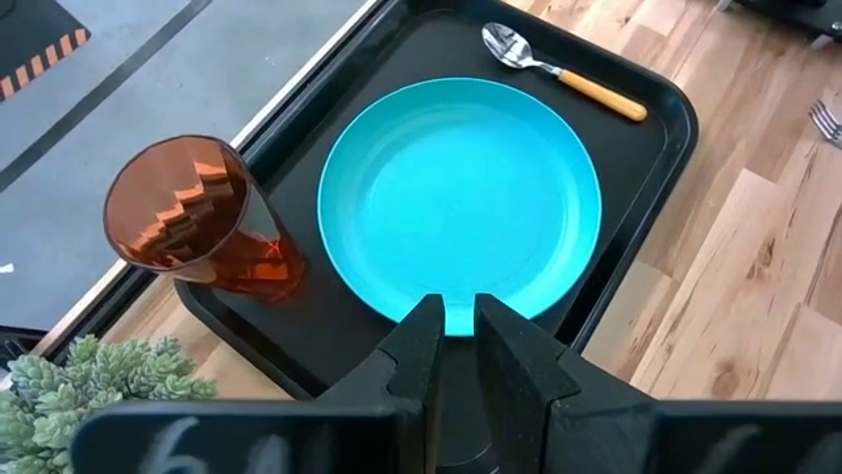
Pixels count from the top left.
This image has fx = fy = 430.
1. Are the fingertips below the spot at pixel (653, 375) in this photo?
No.
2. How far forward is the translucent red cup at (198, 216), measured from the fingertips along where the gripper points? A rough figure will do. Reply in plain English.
Only counting the approach direction, the translucent red cup at (198, 216) is forward of the fingertip plane by 20 cm.
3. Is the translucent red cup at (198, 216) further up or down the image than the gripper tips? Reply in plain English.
The translucent red cup at (198, 216) is further up in the image.
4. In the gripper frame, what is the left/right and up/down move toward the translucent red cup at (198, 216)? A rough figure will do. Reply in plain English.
To center the translucent red cup at (198, 216) on the tool axis, the gripper moves 18 cm to the left and 3 cm down.
